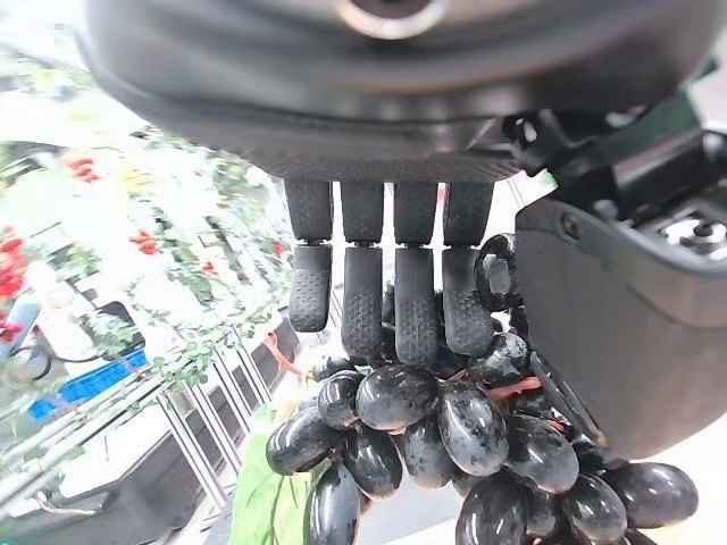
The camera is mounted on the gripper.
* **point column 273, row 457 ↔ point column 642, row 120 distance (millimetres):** 127
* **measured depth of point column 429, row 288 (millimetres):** 122
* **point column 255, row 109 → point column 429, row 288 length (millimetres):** 84
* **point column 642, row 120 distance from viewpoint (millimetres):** 53
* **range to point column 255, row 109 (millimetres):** 53
